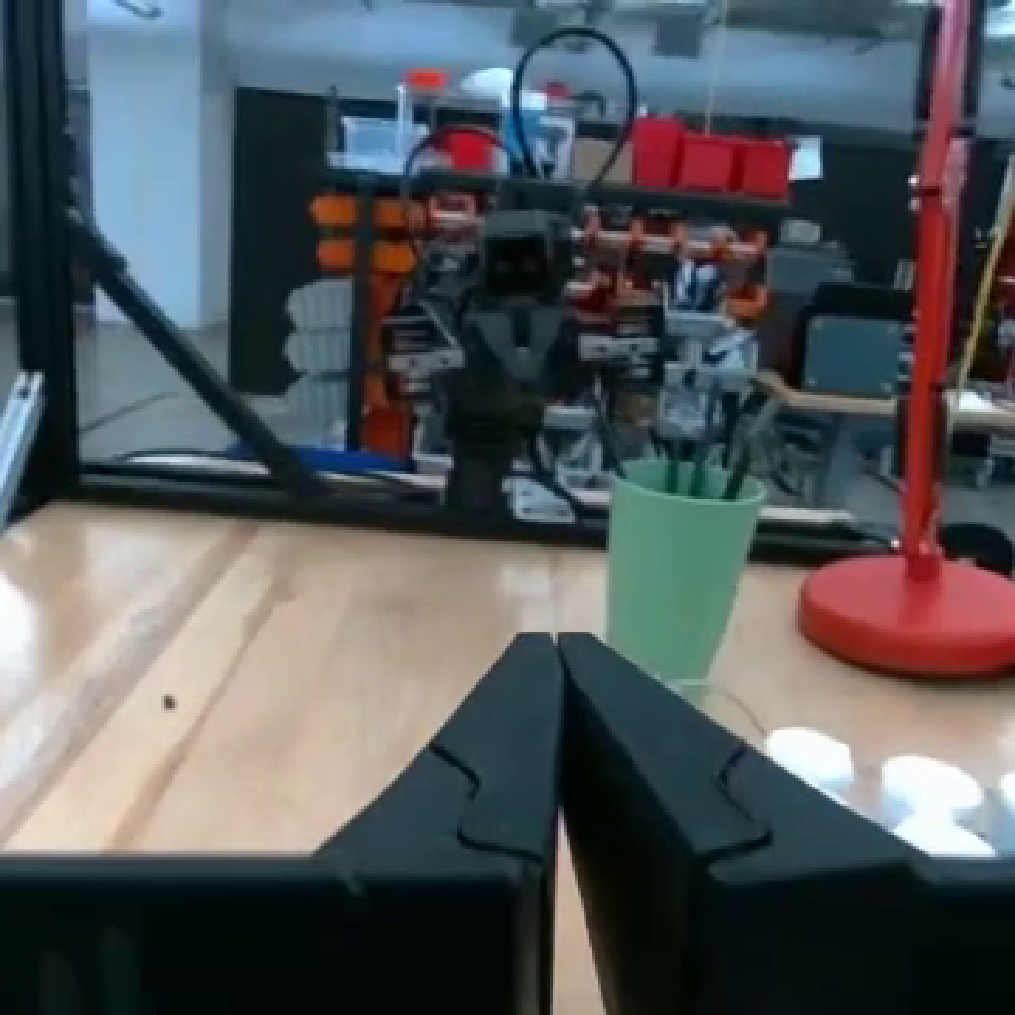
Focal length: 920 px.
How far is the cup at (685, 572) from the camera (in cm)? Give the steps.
Real size ≈ 7.2 cm
Opposite edges: (611, 551), (736, 588)
Size in the image = √((736 − 611)² + (588 − 551)²) = 130 px
Distance from the camera = focal length × real size ÷ size in the image = 920 × 7.2 ÷ 130 = 51.0 cm
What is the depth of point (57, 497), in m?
0.769
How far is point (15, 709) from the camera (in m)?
0.464
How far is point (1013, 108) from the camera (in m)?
4.257
